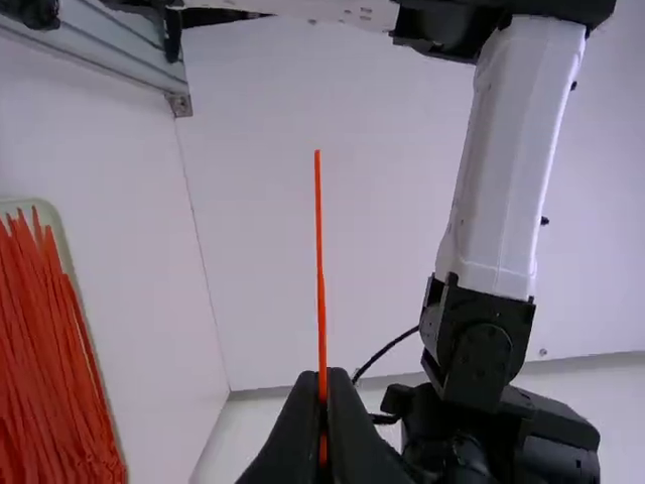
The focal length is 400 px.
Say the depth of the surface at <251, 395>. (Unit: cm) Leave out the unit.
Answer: 91.6
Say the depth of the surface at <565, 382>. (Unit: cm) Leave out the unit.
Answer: 84.4
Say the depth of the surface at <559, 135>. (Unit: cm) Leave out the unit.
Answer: 76.8
